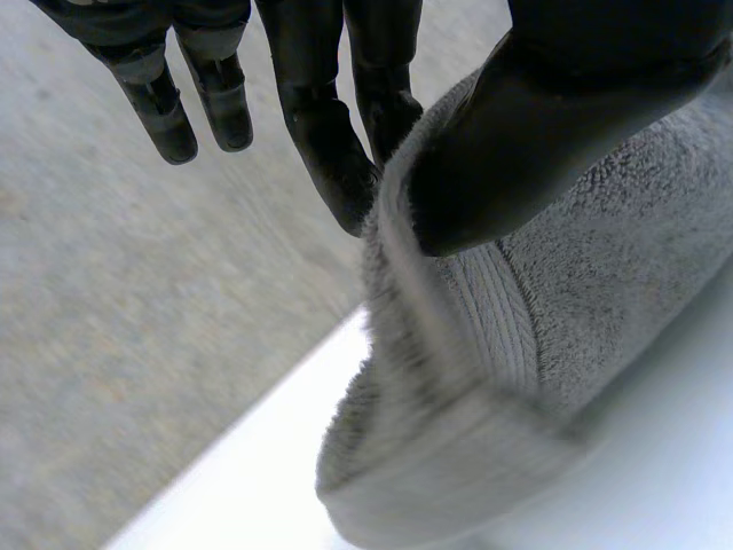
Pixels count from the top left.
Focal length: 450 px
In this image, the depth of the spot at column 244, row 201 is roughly 0.666 meters.
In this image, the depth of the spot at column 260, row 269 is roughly 0.670 meters.
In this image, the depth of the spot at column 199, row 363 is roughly 0.622 meters.
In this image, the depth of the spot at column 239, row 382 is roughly 0.645 meters.
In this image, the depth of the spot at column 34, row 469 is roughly 0.532 meters.
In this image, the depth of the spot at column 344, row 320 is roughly 0.724 meters.
